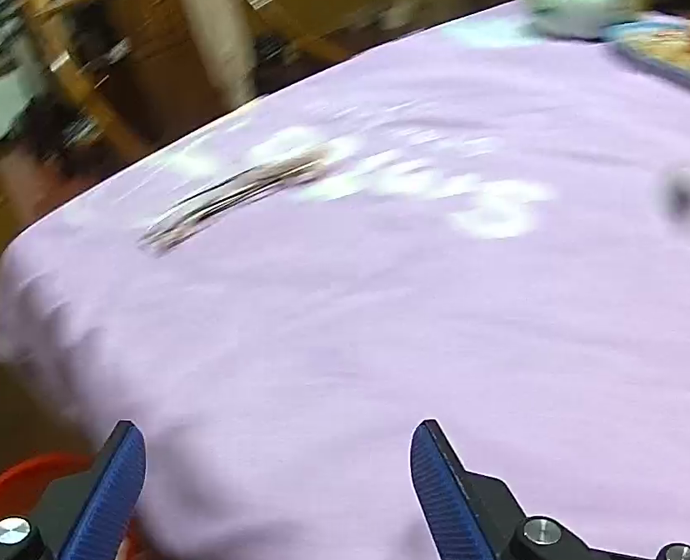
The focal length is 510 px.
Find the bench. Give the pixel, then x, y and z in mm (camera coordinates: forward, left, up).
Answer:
(361, 316), at (251, -8, -18)

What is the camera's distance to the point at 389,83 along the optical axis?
0.51m

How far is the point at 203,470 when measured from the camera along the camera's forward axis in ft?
0.61

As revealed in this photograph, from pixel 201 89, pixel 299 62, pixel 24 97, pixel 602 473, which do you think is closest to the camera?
pixel 602 473

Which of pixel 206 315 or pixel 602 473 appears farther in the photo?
pixel 206 315

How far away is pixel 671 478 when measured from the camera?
0.16 m

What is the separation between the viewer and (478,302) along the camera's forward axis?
0.25 m

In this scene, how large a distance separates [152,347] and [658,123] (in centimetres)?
44.0

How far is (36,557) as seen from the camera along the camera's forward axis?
6.3 centimetres

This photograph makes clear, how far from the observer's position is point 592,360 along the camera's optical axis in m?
0.21

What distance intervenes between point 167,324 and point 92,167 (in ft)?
10.96

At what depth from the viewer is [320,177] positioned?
0.37m

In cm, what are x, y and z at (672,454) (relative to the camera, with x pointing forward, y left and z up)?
(16.5, -13.2, -6.6)

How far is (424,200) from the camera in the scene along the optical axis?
32.8 centimetres

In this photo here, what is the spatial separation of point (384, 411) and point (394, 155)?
23.4cm

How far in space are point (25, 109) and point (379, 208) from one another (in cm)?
441.4

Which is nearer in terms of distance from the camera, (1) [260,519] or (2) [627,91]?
(1) [260,519]

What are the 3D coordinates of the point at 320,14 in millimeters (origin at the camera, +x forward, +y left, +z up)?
(2194, 85, 1250)
